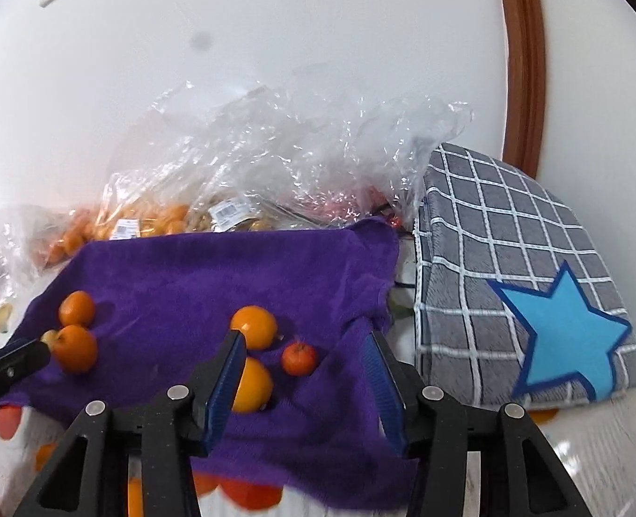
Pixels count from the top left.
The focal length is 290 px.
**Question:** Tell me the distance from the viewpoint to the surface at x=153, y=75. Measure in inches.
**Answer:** About 12.5 inches

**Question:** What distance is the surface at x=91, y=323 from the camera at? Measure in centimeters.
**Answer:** About 21.4 centimeters

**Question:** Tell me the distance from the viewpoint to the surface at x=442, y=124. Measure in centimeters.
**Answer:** About 27.6 centimeters

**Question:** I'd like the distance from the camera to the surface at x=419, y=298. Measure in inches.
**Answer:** About 8.6 inches

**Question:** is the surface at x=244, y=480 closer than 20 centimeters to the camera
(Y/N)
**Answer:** Y

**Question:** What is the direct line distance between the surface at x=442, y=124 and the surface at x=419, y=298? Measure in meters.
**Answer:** About 0.198 meters

